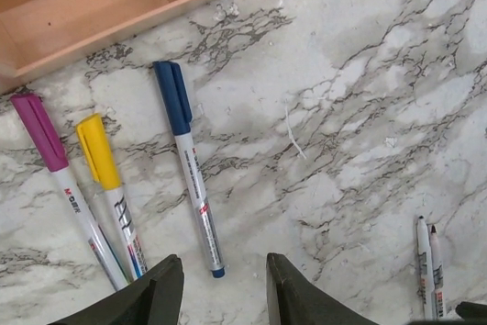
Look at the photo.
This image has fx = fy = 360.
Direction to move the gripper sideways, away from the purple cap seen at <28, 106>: right.
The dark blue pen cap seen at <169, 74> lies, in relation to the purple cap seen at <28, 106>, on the right side of it in the image.
